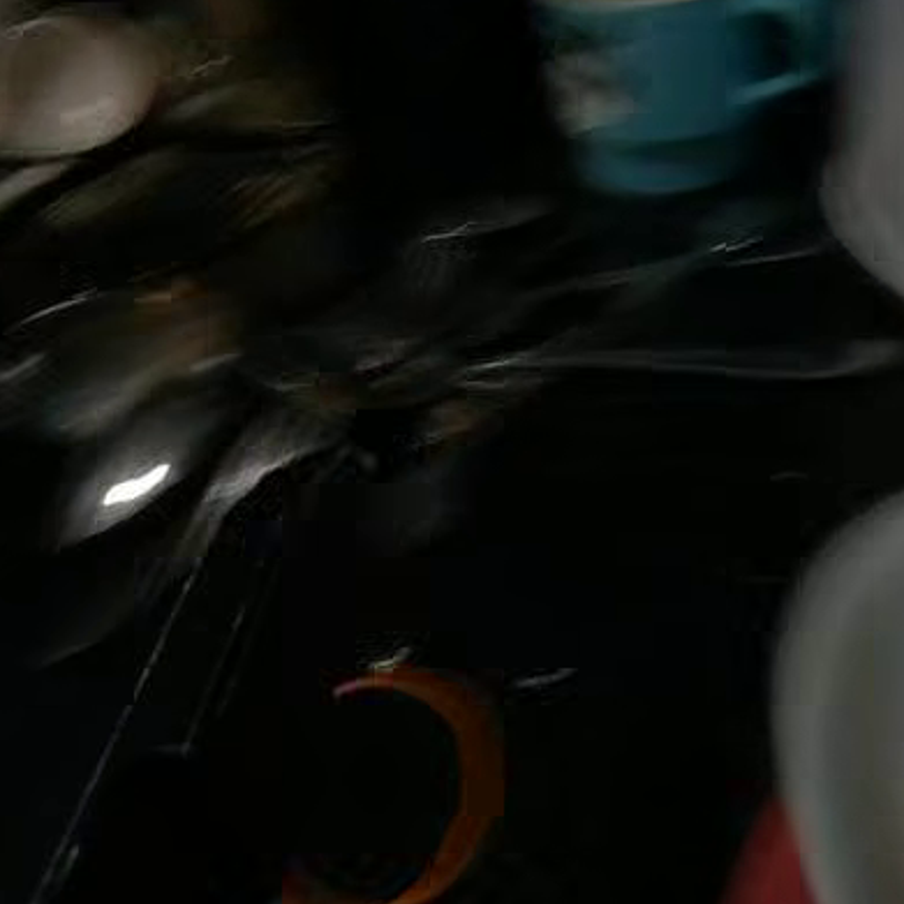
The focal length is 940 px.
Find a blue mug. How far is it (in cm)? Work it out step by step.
Pixel: (657, 63)
Edge pixels: (551, 84), (829, 38)
Size in the image = sqrt((829 - 551)**2 + (84 - 38)**2) = 282 px
Actual size ~ 11.0 cm
Distance = focal length * actual size / size in the image = 940 * 11.0 / 282 = 36.7 cm
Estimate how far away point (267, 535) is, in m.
0.081
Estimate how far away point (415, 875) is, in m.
0.180
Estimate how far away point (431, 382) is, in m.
0.292
